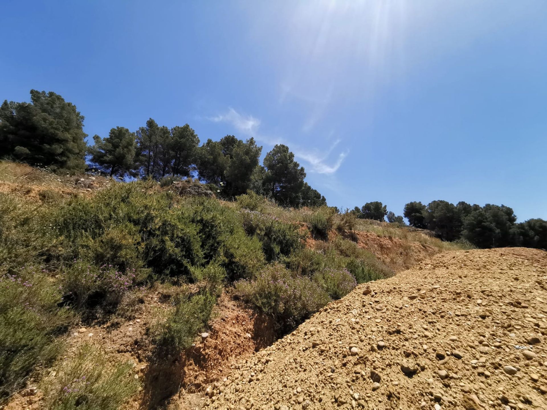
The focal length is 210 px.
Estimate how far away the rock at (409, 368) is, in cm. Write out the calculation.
Endpoints: (400, 369), (418, 369)
Physical span ~ 15.1 cm
Span in the image = 418 - 400 = 18 px
Distance from the camera = focal length * physical span / span in the image = 210 * 15.1 / 18 = 176.2 cm
